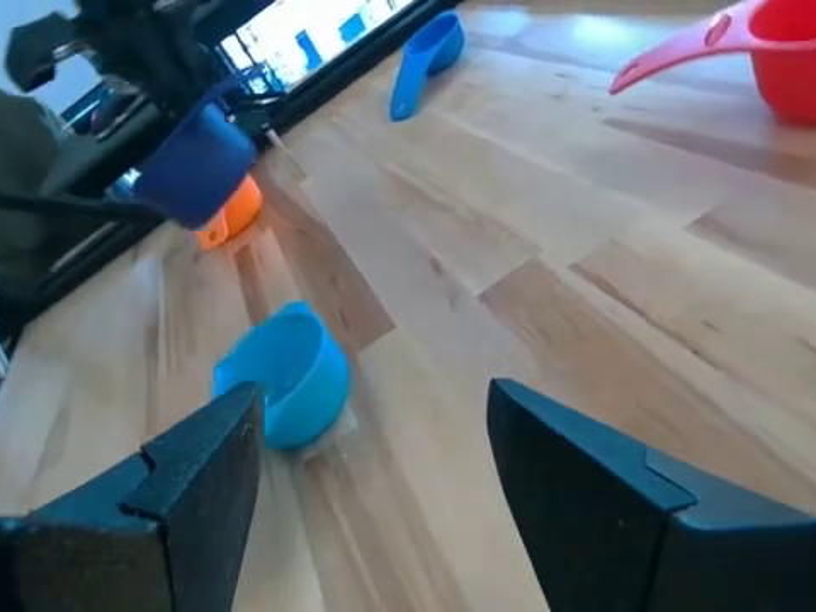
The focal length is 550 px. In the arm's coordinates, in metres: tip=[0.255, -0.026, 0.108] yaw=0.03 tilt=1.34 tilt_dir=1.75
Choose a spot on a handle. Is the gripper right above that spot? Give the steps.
Handle: pixel (718, 36)
Going straight down, the gripper lands: below the image
Offset right in the image ≈ 0.166 m
Offset up in the image ≈ 0.215 m
Image right, in the arm's axes = (cos(yaw), sin(yaw)) = (cos(0.03), sin(0.03)) = (1.000, 0.030)
Image up, in the arm's axes = (-sin(yaw), cos(yaw)) = (-0.030, 1.000)
Move = offset right × image right + offset up × image up = 0.166 × (1.000, 0.030) + 0.215 × (-0.030, 1.000) = (0.160, 0.220) m
Goal = tip + move = (0.255, -0.026) + (0.160, 0.220) = (0.415, 0.194) m
Distance to move = √(0.160² + 0.220²) = 0.272 m
Lined up (within 0.02 m)? 0.272 ≥ 0.02, so no
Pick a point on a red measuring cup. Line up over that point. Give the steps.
Red measuring cup: pixel (793, 56)
Going straight down, the gripper lands: below the image
Offset right in the image ≈ 0.173 m
Offset up in the image ≈ 0.176 m
Image right, in the arm's axes = (cos(yaw), sin(yaw)) = (cos(0.03), sin(0.03)) = (1.000, 0.030)
Image up, in the arm's axes = (-sin(yaw), cos(yaw)) = (-0.030, 1.000)
Move = offset right × image right + offset up × image up = 0.173 × (1.000, 0.030) + 0.176 × (-0.030, 1.000) = (0.168, 0.181) m
Goal = tip + move = (0.255, -0.026) + (0.168, 0.181) = (0.423, 0.155) m
Distance to move = √(0.168² + 0.181²) = 0.247 m
Lined up before moving (within 0.02 m)? 0.247 ≥ 0.02, so no
